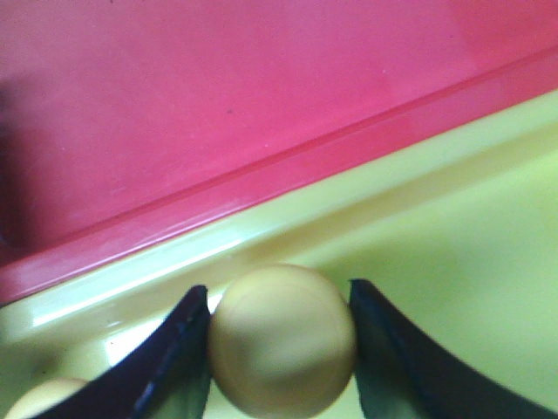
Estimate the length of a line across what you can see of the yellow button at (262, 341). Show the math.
Actual size ≈ 2.9 cm
Edges: (208, 341), (356, 341)
Apparent size = 356 − 208 = 148 px
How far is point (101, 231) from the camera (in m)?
0.17
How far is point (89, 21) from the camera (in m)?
0.22
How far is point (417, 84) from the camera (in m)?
0.21
